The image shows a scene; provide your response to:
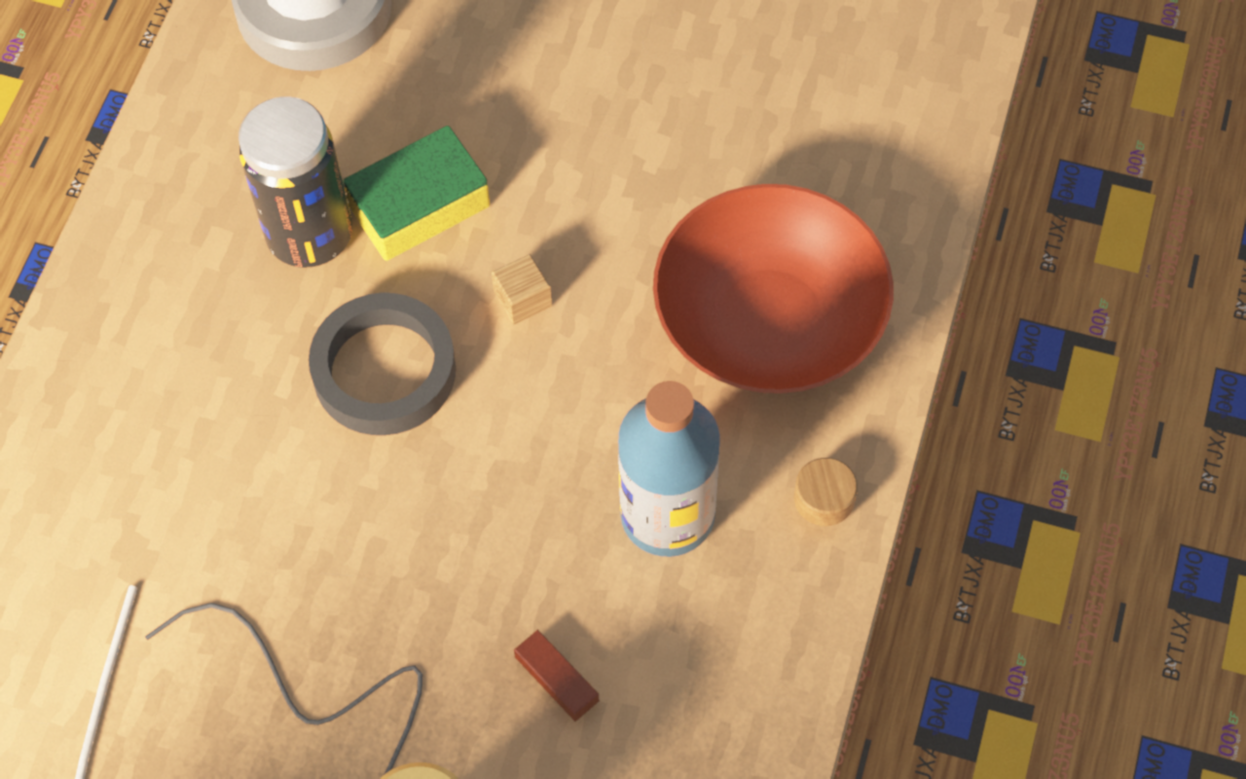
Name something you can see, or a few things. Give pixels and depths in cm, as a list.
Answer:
- block (556, 675): 145.5 cm
- cylinder (825, 492): 150.6 cm

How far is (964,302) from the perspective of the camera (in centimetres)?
229.6

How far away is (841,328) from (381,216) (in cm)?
34.4

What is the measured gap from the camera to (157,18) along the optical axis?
2.47 m

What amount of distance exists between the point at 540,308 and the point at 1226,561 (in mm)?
895

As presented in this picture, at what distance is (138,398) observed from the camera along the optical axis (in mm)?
1572

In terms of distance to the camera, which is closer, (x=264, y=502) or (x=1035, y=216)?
(x=264, y=502)

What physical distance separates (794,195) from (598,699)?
40.0 centimetres

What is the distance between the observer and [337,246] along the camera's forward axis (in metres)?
1.61

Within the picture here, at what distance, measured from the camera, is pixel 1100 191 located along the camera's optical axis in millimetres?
2356

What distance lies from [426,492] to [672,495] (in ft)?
0.68

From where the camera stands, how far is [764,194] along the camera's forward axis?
1.60 metres

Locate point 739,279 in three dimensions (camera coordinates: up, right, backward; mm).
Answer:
(80, 85, -1606)

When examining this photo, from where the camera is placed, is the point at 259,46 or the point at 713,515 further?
the point at 259,46

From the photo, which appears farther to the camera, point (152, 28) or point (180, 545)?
point (152, 28)

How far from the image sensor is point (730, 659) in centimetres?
147.7

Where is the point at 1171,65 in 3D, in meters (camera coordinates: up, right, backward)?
(0.359, 0.609, -2.429)

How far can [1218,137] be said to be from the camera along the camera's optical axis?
238.5cm
